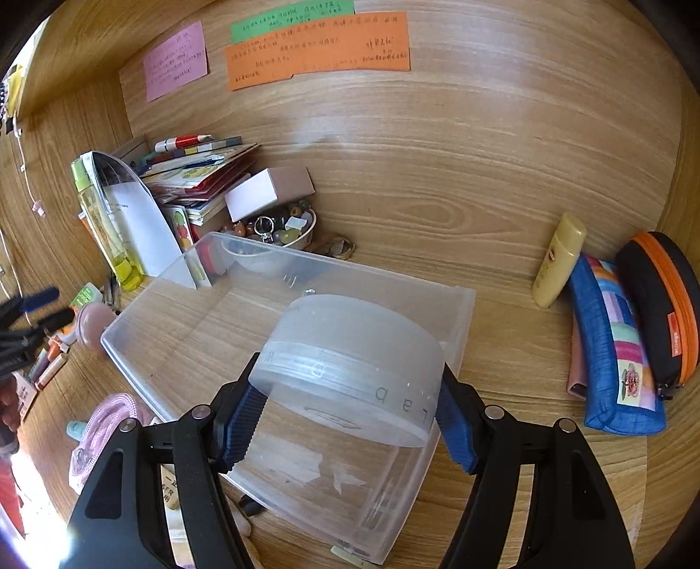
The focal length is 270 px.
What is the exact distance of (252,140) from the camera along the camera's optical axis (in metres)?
0.279

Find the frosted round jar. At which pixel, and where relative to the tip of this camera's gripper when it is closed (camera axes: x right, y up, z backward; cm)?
(350, 362), offset (0.0, 1.7, 5.6)

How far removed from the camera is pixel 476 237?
0.269 metres

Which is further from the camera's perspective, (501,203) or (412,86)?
(501,203)

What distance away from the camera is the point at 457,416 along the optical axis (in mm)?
73

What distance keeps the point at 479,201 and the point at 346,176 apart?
14.4cm

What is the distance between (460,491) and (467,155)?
0.924ft

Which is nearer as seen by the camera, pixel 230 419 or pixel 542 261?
pixel 230 419

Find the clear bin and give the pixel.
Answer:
(145, 323)

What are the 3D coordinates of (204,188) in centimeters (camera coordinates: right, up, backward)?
(-14.3, 10.4, -23.4)

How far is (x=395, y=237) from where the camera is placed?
30.7 centimetres

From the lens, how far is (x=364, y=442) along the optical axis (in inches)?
6.72

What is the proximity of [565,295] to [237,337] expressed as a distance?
37.3cm

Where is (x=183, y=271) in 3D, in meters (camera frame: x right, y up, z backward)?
(-0.161, 0.020, -0.235)

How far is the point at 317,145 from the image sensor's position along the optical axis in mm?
264

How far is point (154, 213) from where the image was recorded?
0.234 meters

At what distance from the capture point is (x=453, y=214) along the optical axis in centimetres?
26.4

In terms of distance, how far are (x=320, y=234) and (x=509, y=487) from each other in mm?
322

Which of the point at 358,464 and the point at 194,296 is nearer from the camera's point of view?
the point at 358,464
